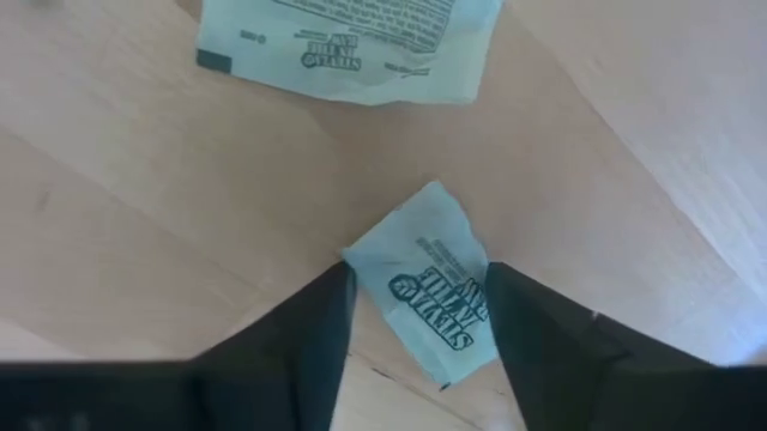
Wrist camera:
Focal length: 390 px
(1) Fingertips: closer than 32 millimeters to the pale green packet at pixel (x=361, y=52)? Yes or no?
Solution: no
